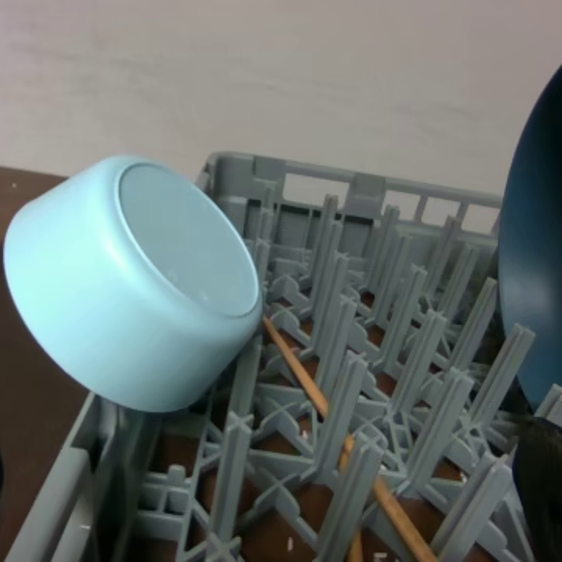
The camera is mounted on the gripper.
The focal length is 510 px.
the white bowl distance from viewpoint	179 millimetres
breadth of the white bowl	102 millimetres
